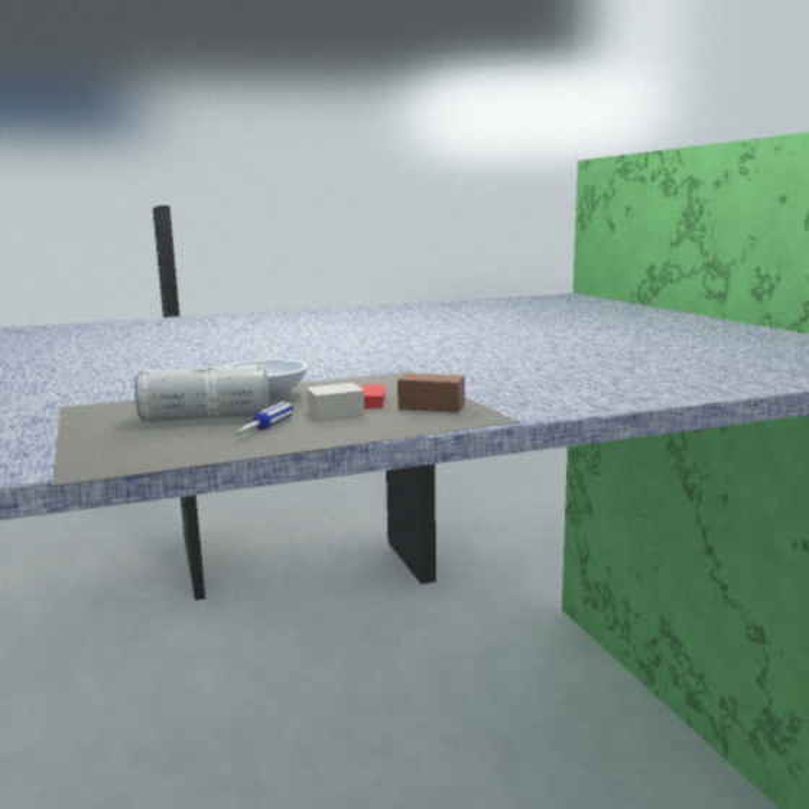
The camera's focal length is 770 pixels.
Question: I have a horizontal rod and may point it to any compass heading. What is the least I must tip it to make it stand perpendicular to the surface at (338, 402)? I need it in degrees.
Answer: 0

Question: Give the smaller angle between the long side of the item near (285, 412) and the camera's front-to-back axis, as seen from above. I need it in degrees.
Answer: 22

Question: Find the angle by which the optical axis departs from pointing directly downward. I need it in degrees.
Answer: 76

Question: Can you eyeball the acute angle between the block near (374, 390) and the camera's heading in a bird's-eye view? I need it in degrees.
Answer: 1

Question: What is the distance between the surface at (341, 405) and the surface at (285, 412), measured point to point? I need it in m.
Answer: 0.06

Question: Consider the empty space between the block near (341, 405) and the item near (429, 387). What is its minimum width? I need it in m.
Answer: 0.04

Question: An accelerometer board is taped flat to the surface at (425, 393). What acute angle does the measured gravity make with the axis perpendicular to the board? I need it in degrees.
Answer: 90

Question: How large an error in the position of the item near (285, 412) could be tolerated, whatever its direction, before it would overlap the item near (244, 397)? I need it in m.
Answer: 0.01

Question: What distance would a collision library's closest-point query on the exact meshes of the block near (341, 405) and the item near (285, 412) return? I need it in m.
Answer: 0.02

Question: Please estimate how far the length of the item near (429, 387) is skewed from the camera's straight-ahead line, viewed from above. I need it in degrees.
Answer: 74

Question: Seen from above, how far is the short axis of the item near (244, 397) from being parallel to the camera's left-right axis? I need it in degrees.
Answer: 81

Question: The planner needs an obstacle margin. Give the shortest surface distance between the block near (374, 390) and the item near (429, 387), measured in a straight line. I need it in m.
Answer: 0.02

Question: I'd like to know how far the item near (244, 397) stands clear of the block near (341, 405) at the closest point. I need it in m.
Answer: 0.04

